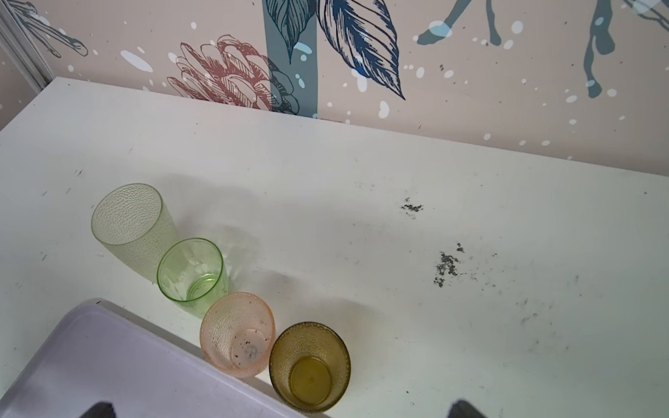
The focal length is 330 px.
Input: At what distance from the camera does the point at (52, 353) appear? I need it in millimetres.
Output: ~348 mm
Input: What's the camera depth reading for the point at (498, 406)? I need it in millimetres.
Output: ~360 mm
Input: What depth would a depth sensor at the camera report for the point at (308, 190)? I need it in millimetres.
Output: ~507 mm
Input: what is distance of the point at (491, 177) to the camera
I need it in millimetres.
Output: ~532 mm
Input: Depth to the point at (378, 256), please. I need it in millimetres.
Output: ~450 mm
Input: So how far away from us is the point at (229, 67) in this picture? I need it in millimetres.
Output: ~584 mm
